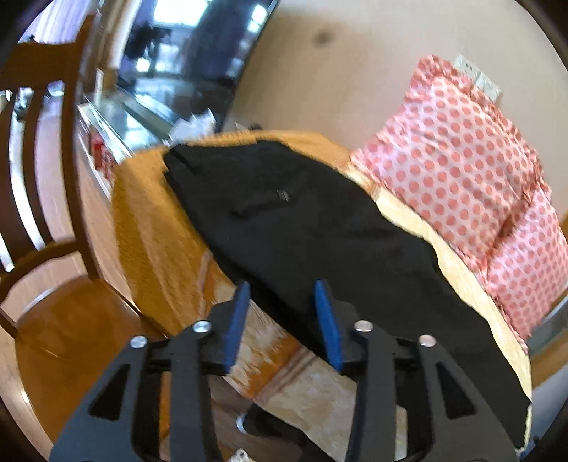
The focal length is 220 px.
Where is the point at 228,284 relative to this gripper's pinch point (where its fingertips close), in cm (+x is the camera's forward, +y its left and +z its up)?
(2.8, 4.1, -0.5)

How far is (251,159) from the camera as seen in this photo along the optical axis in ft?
0.780

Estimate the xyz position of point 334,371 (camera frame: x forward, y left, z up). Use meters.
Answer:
(0.135, -0.038, -0.103)

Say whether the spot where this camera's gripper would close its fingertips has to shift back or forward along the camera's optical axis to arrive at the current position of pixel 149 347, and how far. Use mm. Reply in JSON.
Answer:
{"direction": "back", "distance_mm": 69}

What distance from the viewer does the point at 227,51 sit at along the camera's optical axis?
1.740 ft

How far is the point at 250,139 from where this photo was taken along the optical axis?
0.353 metres

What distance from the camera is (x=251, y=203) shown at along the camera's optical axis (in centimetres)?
18.0

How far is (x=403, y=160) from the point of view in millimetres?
462

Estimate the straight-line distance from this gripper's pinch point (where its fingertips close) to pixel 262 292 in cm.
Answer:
1.7

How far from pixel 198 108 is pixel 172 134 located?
0.567ft

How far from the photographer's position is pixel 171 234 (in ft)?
0.568

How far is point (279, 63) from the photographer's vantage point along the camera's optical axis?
2.047 feet

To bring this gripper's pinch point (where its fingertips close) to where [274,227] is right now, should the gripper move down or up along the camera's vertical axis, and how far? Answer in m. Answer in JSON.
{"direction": "up", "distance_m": 0.038}

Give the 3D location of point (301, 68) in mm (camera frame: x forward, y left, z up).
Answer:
(600, -61, 568)

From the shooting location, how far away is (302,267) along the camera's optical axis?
0.497ft

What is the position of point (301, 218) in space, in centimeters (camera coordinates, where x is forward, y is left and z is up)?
(20.3, -1.7, 1.2)

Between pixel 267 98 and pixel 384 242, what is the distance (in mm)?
714

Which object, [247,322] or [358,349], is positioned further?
[247,322]

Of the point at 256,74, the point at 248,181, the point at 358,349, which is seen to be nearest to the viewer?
the point at 358,349

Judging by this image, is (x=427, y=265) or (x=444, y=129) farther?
(x=444, y=129)

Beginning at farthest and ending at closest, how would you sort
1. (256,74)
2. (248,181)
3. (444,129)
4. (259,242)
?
(256,74), (444,129), (248,181), (259,242)

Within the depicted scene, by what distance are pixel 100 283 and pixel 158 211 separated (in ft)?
1.270

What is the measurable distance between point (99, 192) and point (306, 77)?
1.372 metres

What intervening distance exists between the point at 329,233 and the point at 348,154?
428 mm

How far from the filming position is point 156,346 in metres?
0.066

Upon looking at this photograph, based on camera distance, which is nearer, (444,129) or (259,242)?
(259,242)

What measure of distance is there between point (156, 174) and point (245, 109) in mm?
715
